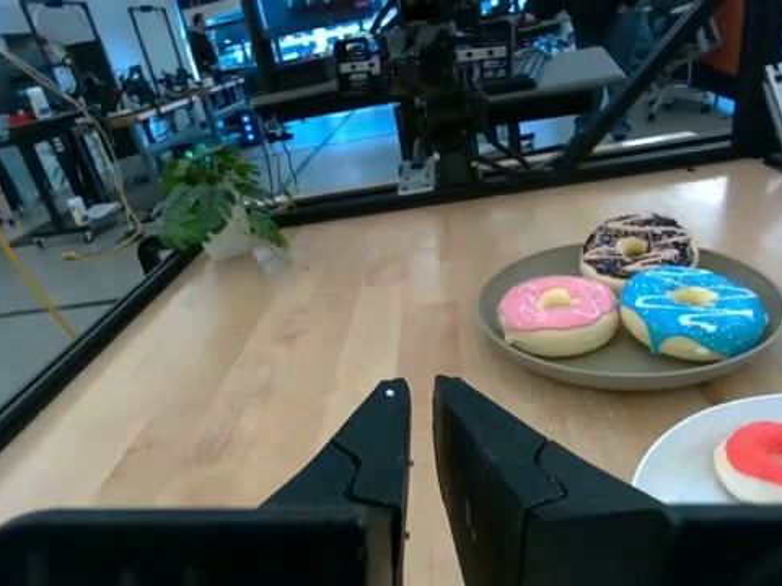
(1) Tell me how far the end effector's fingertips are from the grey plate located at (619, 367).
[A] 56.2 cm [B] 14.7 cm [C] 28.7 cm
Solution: [C]
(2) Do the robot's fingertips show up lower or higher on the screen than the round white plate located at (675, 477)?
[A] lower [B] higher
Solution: [B]
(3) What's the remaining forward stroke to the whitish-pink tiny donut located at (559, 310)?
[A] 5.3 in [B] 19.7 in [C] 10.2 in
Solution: [C]
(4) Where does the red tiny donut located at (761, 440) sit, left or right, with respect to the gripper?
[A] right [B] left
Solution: [A]
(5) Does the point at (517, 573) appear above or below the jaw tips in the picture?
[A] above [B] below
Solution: [B]
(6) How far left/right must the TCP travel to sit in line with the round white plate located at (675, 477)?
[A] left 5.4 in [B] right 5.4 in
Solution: [B]
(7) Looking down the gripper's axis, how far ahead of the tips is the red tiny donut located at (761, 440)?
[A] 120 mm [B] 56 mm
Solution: [A]
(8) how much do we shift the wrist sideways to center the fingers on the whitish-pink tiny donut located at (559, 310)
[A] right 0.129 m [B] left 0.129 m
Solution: [A]
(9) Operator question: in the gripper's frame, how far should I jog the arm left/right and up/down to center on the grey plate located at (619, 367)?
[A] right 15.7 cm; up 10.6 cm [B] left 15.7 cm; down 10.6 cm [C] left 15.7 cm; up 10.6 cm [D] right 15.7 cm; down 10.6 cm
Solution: [D]
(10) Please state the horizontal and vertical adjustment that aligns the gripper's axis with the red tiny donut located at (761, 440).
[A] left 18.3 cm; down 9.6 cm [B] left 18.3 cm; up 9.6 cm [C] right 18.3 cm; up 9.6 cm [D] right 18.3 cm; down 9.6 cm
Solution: [D]
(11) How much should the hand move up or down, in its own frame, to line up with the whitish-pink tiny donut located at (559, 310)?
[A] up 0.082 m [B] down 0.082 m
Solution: [B]
